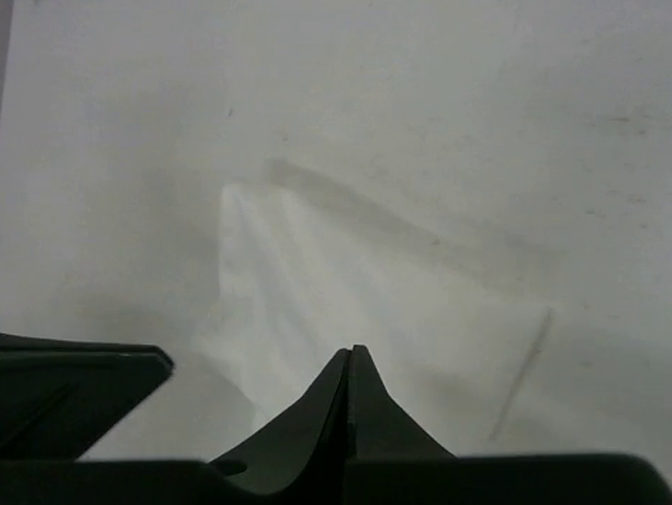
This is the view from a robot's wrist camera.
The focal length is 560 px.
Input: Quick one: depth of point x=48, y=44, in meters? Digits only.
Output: 0.530
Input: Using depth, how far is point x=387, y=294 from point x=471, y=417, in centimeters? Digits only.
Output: 6.5
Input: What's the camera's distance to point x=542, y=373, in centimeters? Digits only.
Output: 19.9
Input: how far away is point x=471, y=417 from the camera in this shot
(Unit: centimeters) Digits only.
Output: 21.6
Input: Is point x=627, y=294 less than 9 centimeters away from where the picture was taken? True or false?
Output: False.
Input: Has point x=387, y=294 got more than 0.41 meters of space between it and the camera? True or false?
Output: False.
